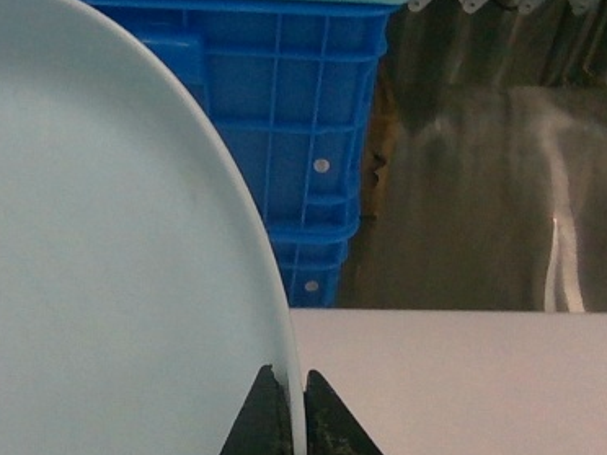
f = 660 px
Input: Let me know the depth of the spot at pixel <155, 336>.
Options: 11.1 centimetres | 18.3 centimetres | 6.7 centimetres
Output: 11.1 centimetres
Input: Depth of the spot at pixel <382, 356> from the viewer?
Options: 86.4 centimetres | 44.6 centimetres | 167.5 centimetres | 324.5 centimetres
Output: 44.6 centimetres
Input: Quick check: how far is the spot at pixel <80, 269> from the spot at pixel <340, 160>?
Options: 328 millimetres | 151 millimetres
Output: 328 millimetres
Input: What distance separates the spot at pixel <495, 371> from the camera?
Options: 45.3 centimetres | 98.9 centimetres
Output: 45.3 centimetres
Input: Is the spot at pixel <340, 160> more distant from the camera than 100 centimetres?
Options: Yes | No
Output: No
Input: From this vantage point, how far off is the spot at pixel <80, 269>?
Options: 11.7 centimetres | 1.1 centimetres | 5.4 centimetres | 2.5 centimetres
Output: 11.7 centimetres
